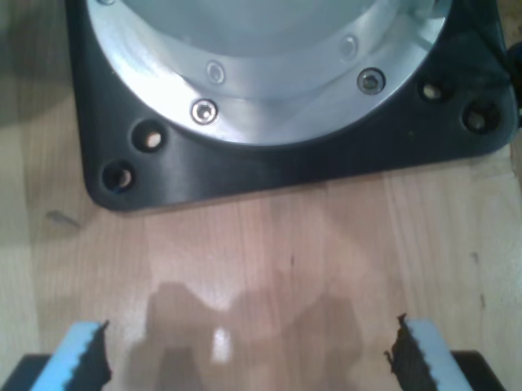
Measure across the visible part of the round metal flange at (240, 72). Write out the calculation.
Actual span ≈ 9.3 cm
Opposite edges: (116, 72), (413, 72)
Span in the image = 413 - 116 = 297 px
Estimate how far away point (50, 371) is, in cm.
10.4
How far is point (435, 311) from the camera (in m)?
0.16
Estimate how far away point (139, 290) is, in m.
0.17
